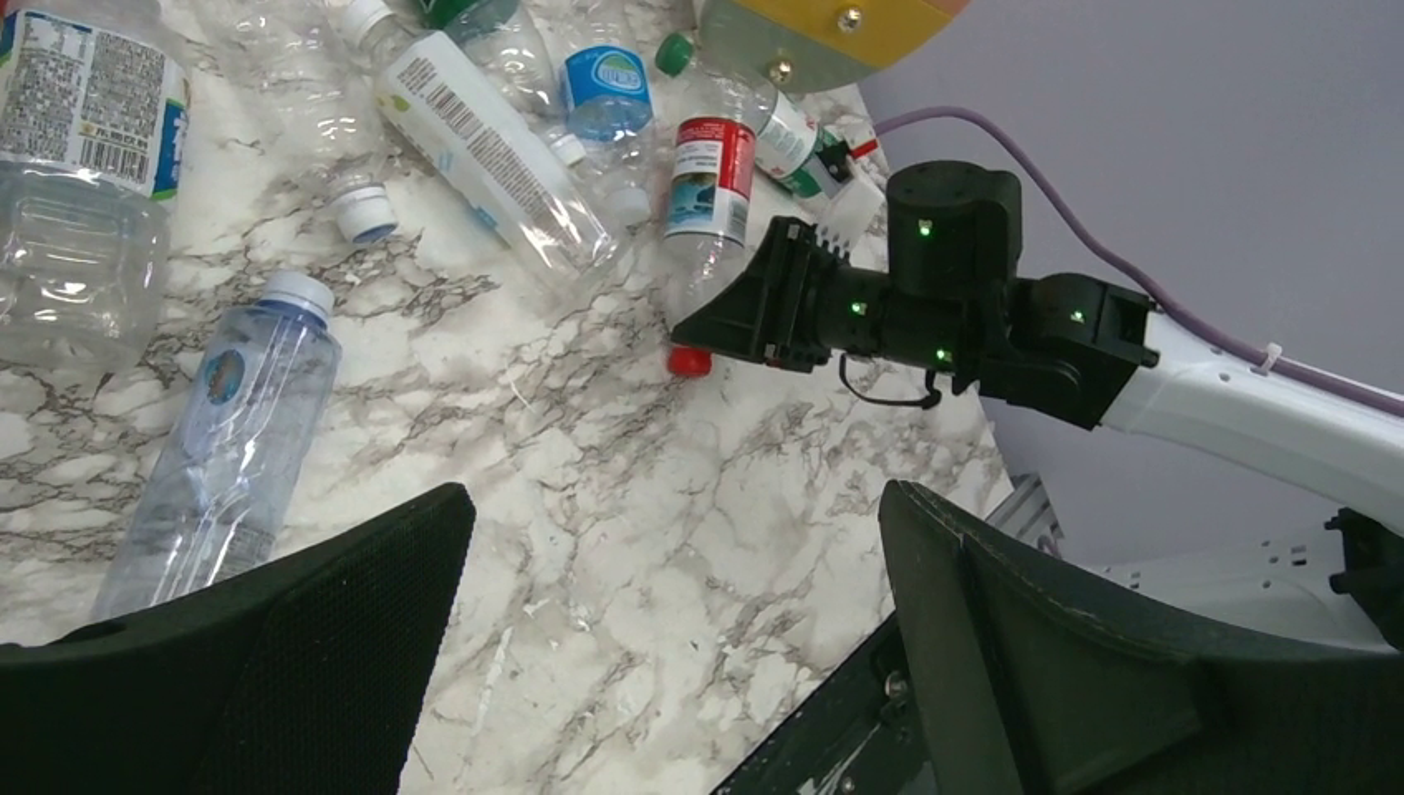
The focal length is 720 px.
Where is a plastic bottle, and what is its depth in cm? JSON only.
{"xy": [207, 522], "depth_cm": 30.4}
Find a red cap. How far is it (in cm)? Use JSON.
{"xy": [689, 363], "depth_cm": 53.9}
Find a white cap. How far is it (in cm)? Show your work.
Pixel: (363, 207)
Edge pixels: (338, 226), (390, 205)
Size in the image = √((390 − 338)² + (226 − 205)²) = 56 px
Actual size ≈ 3.0 cm
Distance = focal length × actual size / size in the image = 720 × 3.0 / 56 = 38.6 cm
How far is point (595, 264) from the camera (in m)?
0.46
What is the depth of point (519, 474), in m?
0.46
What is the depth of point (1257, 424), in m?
0.38
